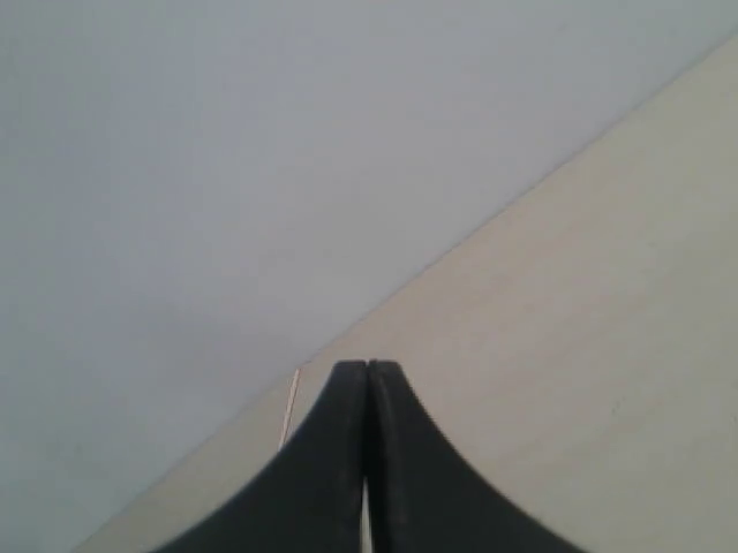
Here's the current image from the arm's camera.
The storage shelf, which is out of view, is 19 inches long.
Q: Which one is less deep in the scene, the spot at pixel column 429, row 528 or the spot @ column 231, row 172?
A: spot at pixel column 429, row 528
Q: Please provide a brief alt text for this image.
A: Dark gripper before plain pale surfaces
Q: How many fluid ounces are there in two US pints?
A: 32 fluid ounces
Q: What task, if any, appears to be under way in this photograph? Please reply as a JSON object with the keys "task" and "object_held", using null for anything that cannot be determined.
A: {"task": null, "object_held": null}
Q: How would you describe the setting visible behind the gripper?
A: The background consists of a plain greyish area and a plain beige area that meet along a diagonal edge.
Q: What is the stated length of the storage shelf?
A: The storage shelf is stated to be 19 inches long.
